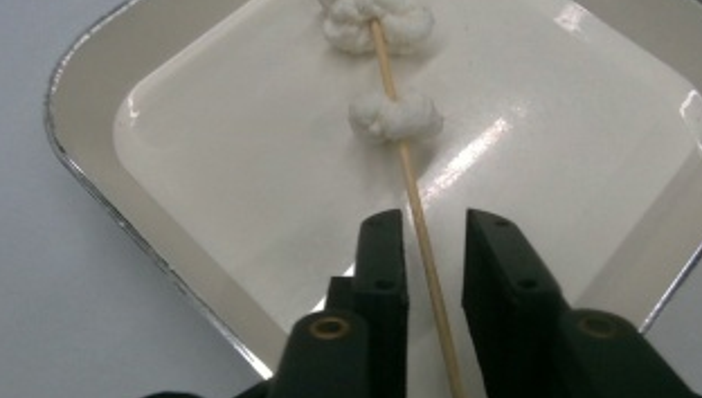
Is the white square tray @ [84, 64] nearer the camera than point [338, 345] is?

no

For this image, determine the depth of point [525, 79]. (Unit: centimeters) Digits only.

14.3

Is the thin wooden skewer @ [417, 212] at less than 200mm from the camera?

yes

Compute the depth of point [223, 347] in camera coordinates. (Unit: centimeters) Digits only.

11.8

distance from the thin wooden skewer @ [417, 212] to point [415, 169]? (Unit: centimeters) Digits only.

2.2

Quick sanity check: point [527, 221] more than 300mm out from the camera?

no

